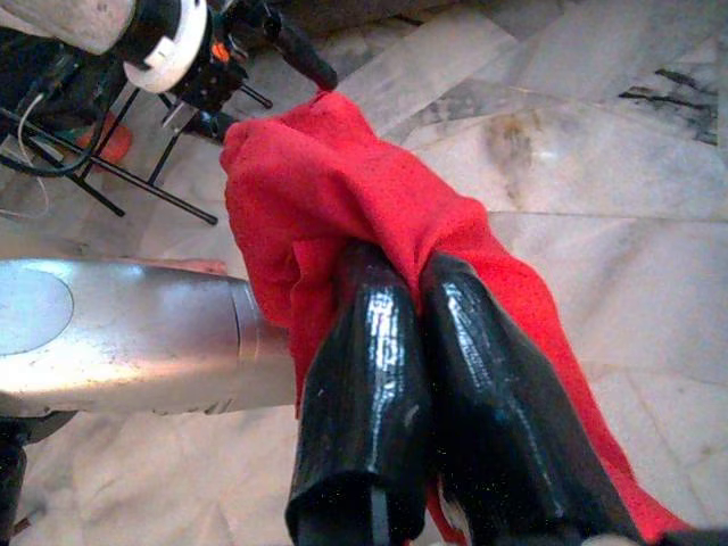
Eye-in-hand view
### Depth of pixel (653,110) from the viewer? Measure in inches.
Depth: 34.6 in.

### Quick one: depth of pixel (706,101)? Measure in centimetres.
Estimated at 84.8 cm.

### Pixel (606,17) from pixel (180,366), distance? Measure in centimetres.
~116.4 cm

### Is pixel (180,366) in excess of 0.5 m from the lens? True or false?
False

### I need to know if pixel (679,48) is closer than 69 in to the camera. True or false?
True

